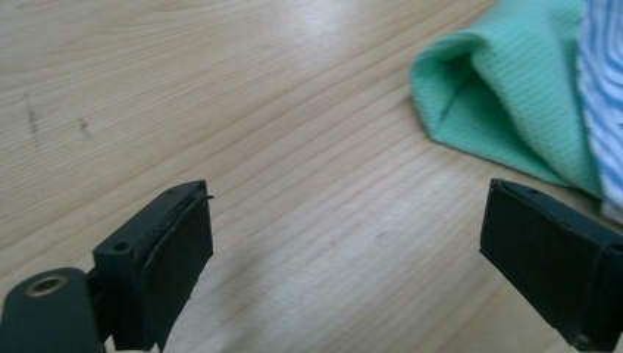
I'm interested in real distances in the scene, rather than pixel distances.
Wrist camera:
What's the as-the-crow-flies distance from pixel 58,16 to pixel 52,78?
=> Roughly 54 millimetres.
Identify whichever of pixel 428,169 and pixel 150,18 lies farther from the camera.
=> Pixel 150,18.
Looking at this photo, what's the depth of pixel 168,286?
=> Roughly 70 millimetres.
